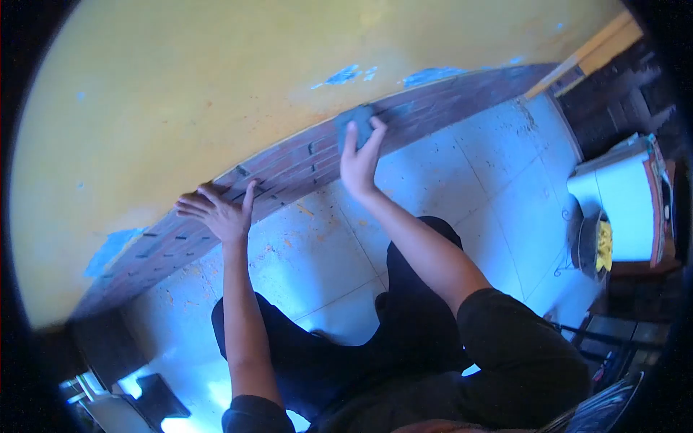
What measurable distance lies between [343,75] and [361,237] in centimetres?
59.9

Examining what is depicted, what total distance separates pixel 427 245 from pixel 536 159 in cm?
112.1

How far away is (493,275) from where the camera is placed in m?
0.777

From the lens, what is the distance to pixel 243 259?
41.3cm

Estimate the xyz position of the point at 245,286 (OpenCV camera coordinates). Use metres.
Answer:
(-0.209, 0.154, 0.391)

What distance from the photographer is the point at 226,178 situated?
1.117ft

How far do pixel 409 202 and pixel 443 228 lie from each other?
34.9 centimetres

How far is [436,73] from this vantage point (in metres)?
0.354

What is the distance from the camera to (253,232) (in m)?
0.748

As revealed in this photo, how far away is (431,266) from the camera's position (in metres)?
0.372

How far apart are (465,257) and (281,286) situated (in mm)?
625

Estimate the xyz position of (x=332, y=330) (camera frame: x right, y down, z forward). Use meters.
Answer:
(-0.062, 0.427, 0.697)

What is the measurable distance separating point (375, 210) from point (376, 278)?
44.1cm

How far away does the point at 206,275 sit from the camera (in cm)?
71.7

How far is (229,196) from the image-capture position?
15.58 inches

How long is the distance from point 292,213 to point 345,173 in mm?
430

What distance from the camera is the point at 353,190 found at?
15.93 inches

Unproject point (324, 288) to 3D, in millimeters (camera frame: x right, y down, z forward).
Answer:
(-94, 284, 754)
